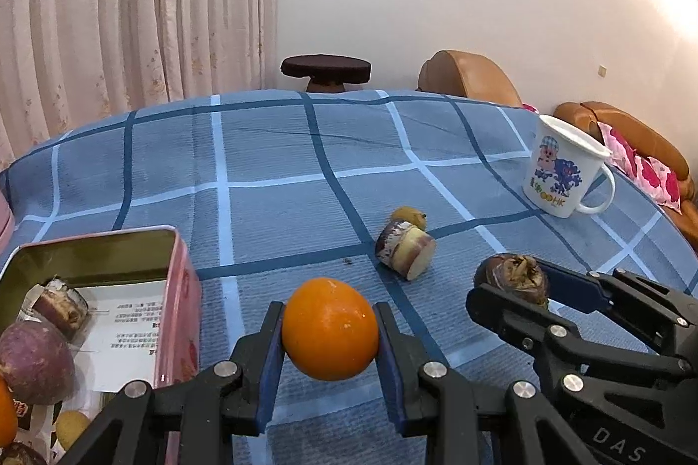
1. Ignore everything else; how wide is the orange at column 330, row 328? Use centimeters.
I'd put it at 3.3 cm.
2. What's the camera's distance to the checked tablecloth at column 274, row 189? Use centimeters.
Looks like 27.9 cm.
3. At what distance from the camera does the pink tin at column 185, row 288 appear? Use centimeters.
Its depth is about 14.9 cm.
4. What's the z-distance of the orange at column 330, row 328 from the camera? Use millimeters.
That's 95 mm.
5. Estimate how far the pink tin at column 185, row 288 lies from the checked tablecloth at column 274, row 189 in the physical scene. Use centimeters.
15.0 cm
